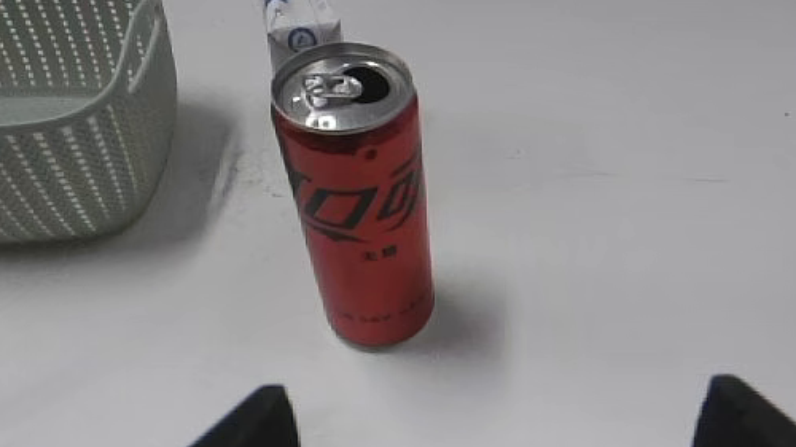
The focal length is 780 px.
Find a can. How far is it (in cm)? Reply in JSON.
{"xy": [343, 97], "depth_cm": 28.7}
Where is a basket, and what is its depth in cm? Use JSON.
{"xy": [85, 69], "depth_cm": 49.2}
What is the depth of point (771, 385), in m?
0.372
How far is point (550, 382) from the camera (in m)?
0.369
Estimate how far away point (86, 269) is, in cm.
41.1
